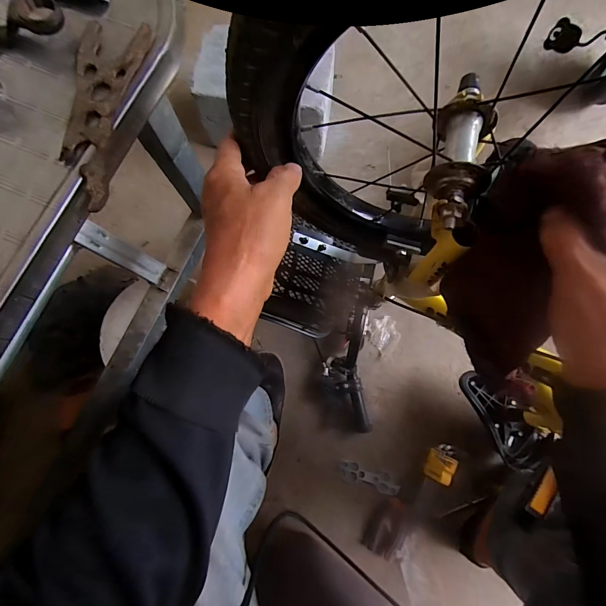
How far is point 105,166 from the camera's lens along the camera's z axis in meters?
0.236

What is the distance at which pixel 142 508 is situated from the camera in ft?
0.617

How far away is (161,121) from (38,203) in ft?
0.422

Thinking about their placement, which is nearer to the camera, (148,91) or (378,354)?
(148,91)

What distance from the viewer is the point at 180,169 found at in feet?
1.174

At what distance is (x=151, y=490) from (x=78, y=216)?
0.604 ft

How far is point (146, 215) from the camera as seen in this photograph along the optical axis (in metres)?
0.854

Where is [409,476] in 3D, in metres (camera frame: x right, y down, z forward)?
(0.217, 0.354, 0.704)

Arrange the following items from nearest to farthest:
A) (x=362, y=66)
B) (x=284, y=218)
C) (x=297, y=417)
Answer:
(x=284, y=218), (x=297, y=417), (x=362, y=66)

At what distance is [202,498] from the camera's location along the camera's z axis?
20.9 centimetres

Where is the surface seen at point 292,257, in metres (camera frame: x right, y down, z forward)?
(-0.014, -0.060, 0.460)

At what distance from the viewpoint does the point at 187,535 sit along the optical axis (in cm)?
20.5

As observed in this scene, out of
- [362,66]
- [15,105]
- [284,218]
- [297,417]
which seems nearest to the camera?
[284,218]

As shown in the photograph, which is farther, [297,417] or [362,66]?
[362,66]

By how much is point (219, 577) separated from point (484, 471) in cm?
59.5

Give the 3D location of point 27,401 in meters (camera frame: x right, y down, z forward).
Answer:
(-0.542, 0.195, 0.678)

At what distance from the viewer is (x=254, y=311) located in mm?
228

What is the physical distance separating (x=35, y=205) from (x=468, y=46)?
1101mm

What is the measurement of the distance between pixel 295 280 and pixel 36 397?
0.621 meters

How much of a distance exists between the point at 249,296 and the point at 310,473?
0.598m

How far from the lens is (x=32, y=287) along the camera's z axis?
234 mm

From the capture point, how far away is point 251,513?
1.072 feet

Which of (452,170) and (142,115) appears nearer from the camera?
(452,170)
